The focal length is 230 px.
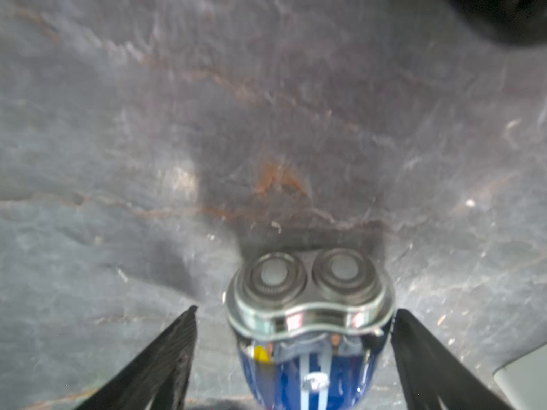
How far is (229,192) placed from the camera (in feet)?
0.262

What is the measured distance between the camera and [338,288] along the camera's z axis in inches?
2.91

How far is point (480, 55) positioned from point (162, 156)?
97 millimetres

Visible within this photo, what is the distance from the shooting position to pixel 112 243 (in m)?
0.091

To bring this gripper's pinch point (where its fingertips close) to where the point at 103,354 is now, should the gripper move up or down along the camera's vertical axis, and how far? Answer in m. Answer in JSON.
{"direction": "down", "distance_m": 0.021}

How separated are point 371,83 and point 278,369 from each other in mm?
87

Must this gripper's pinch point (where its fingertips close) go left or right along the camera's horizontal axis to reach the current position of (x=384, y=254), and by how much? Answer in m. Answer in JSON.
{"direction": "right", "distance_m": 0.037}

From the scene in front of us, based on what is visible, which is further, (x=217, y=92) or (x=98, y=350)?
(x=98, y=350)

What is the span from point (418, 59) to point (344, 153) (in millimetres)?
31

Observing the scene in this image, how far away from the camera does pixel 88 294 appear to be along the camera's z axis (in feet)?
0.340

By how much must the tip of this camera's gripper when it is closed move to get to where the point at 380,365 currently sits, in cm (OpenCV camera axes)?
(5.3, 3.9, 3.3)

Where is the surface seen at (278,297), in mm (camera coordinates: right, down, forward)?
(2, 28, 75)

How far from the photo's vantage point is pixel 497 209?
0.264 ft

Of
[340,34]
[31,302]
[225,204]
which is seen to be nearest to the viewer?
[340,34]

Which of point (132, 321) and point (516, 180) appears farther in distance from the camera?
point (132, 321)

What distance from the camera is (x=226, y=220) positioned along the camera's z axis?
0.085 meters

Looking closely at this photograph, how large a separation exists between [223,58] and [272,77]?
0.044ft

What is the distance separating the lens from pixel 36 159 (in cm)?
7.6

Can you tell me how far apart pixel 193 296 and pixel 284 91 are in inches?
3.40

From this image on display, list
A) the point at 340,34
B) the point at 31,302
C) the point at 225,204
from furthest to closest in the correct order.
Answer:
the point at 31,302, the point at 225,204, the point at 340,34

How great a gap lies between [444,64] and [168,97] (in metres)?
0.078

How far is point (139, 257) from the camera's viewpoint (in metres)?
0.094

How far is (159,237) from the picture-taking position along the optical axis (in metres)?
0.089

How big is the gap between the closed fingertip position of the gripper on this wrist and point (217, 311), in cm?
3.6

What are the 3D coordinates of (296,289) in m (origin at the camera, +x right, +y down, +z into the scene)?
(0.008, 0.026, 0.075)

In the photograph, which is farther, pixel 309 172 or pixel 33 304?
pixel 33 304

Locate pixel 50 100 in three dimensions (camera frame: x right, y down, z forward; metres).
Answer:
(-0.061, -0.027, 0.068)
